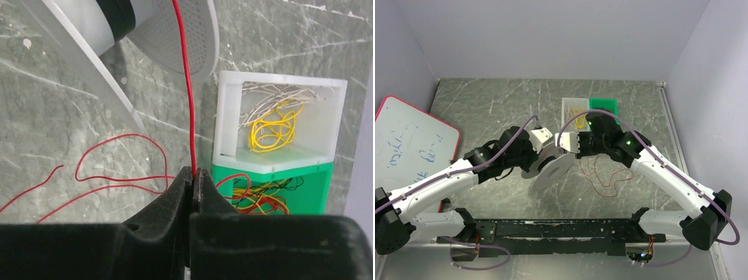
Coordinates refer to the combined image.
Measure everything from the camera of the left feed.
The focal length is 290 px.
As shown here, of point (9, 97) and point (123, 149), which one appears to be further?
point (123, 149)

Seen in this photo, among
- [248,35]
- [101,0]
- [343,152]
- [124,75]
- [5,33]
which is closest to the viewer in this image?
[101,0]

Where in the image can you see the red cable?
[187, 79]

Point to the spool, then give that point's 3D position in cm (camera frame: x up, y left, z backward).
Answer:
(140, 20), at (8.2, 3.1, -20.0)

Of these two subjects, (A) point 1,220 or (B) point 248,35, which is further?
(B) point 248,35

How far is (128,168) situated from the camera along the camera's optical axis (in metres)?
0.350

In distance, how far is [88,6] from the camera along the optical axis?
164 mm

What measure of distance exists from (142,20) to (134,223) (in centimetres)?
16.5

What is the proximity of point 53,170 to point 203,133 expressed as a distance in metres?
0.184

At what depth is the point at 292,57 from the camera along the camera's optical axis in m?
0.429

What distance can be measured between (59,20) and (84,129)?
0.707ft

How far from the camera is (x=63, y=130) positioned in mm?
307

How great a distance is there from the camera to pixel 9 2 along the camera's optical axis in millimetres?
260

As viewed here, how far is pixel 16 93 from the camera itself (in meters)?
0.280

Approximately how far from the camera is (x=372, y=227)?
56.2 cm

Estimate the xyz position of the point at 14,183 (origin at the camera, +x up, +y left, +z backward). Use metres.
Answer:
(-0.043, 0.171, -0.297)

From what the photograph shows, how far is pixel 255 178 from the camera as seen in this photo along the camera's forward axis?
1.163ft

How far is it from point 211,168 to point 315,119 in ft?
0.580

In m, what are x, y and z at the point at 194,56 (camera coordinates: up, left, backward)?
(0.056, -0.006, -0.191)
